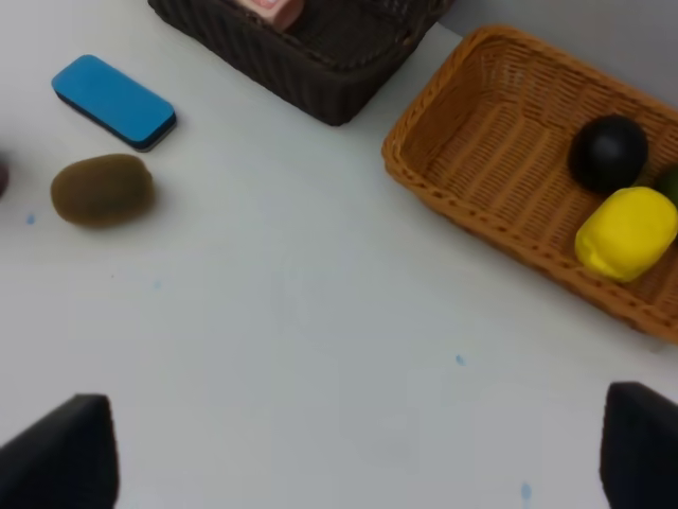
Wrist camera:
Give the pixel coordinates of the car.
I can't find the car in this picture.
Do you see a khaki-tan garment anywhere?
no
